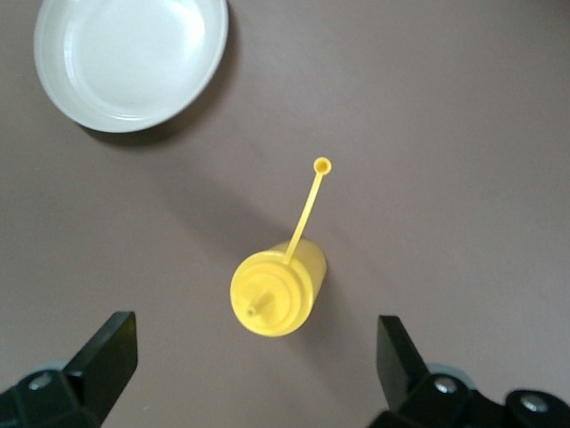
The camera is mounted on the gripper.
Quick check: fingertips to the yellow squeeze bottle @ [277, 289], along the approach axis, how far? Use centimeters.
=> In the pointing direction, the distance still to close between the jaws and the yellow squeeze bottle @ [277, 289] is 5.2 centimeters.
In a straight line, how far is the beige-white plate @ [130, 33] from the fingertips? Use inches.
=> From the end effector fingertips to the beige-white plate @ [130, 33] it is 14.1 inches.
